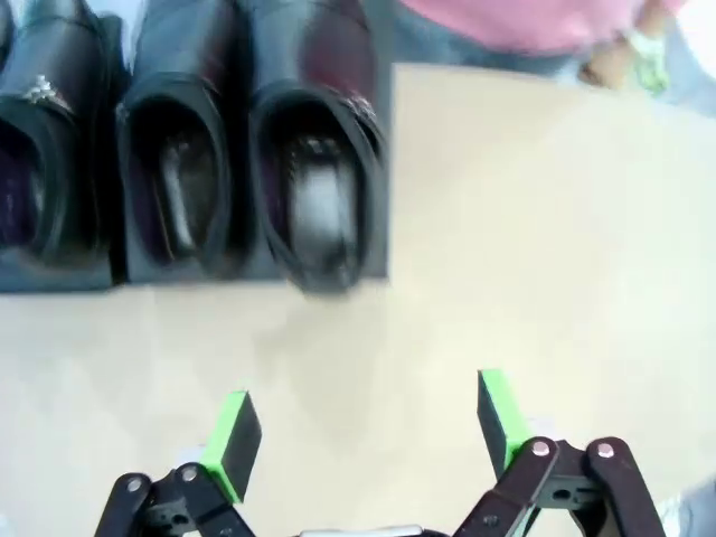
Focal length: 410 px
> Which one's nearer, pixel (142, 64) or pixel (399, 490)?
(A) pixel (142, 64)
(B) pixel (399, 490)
(A)
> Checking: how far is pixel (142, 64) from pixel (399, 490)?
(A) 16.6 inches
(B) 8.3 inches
(A)
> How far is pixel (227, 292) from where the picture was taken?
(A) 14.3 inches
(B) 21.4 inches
(A)
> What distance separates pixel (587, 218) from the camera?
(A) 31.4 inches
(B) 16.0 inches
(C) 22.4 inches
(B)
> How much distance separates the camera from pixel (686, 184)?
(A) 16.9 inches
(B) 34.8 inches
(A)
